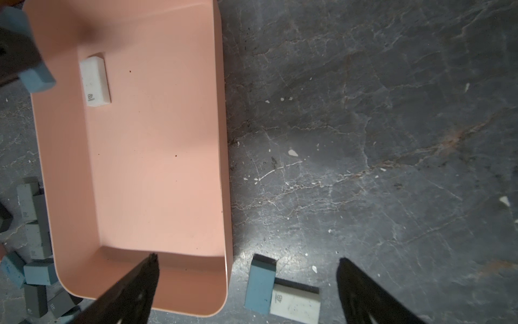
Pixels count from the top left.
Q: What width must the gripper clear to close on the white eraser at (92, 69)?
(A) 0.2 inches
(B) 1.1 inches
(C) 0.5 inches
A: (B)
